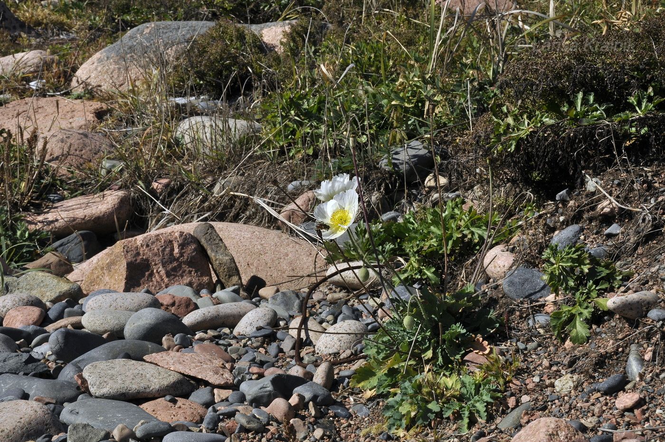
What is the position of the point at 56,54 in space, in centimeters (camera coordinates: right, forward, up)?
(-422, 902, 254)

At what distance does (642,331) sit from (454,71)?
293cm

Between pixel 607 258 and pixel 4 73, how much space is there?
7980 millimetres

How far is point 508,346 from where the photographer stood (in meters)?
2.53

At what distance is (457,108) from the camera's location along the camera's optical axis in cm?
417

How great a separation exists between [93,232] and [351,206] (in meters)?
3.62

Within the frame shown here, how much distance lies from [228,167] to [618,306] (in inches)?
140

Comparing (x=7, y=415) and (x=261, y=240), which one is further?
(x=261, y=240)

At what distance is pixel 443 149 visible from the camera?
165 inches

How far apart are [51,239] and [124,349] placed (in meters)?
2.38

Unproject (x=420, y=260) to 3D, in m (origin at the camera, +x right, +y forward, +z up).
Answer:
(0.48, 3.24, -0.21)

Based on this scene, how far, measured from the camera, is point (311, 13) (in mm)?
7715

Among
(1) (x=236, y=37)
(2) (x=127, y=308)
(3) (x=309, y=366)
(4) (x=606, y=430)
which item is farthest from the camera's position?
(1) (x=236, y=37)

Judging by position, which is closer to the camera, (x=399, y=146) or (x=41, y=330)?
(x=41, y=330)

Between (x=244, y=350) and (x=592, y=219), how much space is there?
189 centimetres

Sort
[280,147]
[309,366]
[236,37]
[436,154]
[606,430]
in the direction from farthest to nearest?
[236,37], [280,147], [436,154], [309,366], [606,430]

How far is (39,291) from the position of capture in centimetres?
382

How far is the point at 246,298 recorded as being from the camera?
3.84m

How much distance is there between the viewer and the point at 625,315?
7.52ft

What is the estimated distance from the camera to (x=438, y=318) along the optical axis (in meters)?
2.45

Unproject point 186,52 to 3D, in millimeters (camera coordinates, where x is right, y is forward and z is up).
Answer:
(-1637, 6641, 1899)

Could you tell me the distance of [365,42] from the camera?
5.54 metres

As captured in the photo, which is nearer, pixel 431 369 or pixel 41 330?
pixel 431 369
